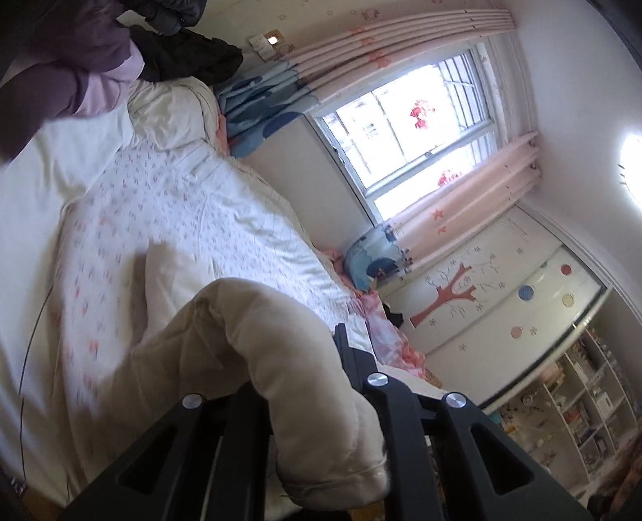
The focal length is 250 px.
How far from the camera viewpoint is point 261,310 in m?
0.084

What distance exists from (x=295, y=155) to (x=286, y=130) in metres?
0.142

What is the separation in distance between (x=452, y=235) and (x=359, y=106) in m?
1.126

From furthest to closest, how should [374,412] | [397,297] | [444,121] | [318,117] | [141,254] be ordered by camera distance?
1. [397,297]
2. [444,121]
3. [318,117]
4. [141,254]
5. [374,412]

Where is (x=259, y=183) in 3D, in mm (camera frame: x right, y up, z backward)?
(-279, 352, -1082)

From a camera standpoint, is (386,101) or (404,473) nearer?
(404,473)

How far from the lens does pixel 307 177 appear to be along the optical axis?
129.0 cm

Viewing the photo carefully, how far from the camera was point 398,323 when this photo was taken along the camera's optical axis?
1866mm

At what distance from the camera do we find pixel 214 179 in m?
0.751

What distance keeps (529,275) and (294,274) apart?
69.81 inches

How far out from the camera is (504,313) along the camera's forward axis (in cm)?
144.1

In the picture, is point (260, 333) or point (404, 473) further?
point (260, 333)

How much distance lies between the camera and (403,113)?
4.487 ft

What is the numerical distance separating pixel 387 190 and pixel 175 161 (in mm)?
1337

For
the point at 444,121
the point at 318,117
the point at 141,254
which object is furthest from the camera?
the point at 444,121

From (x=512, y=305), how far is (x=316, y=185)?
159.7 cm

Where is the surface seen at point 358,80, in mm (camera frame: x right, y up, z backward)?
(162, 809, -906)

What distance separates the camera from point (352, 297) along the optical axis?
55.21 inches

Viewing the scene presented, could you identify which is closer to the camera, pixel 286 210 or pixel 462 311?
pixel 286 210

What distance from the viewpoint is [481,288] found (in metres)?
1.651

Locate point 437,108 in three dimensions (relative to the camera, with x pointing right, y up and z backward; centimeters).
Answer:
(81.1, 107.4, -139.3)

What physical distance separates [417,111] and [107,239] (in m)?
1.743

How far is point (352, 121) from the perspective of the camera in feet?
4.399
